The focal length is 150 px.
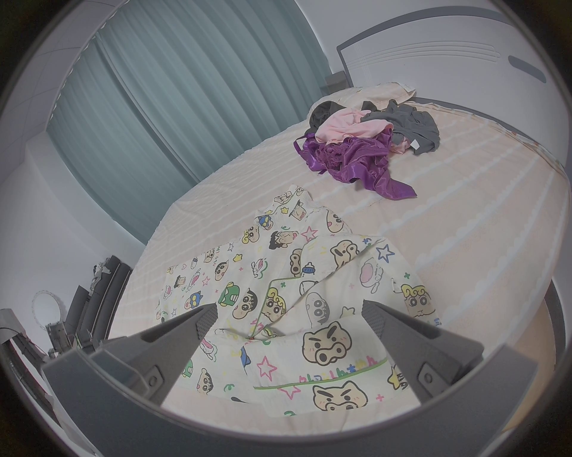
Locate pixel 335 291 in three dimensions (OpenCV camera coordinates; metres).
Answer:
(0.068, 0.086, 0.196)

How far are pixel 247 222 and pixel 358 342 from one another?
0.366m

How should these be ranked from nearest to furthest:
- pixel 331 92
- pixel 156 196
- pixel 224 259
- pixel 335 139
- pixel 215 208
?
pixel 224 259
pixel 335 139
pixel 215 208
pixel 331 92
pixel 156 196

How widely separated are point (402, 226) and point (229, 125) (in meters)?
1.565

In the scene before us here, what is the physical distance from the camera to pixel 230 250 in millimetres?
362

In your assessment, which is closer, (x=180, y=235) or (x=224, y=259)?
(x=224, y=259)

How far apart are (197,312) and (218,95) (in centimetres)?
164.0

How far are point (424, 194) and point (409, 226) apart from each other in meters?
0.087

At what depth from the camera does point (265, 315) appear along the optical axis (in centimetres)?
20.3

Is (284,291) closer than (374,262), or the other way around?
(374,262)

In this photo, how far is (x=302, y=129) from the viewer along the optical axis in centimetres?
79.8

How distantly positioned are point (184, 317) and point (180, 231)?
76.7 cm

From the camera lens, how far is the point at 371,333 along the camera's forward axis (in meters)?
0.118

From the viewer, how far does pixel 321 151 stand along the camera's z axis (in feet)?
1.153

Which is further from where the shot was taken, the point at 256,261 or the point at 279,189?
the point at 279,189

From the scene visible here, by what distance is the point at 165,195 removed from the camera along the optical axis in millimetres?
1526

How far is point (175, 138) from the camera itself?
1.176 metres

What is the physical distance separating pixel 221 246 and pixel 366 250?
336mm

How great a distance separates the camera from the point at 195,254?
44.4 cm

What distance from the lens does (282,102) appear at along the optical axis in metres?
1.165

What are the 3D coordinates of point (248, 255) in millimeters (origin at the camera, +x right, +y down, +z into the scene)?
(-78, 56, 325)

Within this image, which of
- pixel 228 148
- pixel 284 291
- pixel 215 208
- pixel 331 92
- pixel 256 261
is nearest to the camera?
pixel 284 291

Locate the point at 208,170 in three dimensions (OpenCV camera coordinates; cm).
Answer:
(-80.7, -62.1, 146.3)
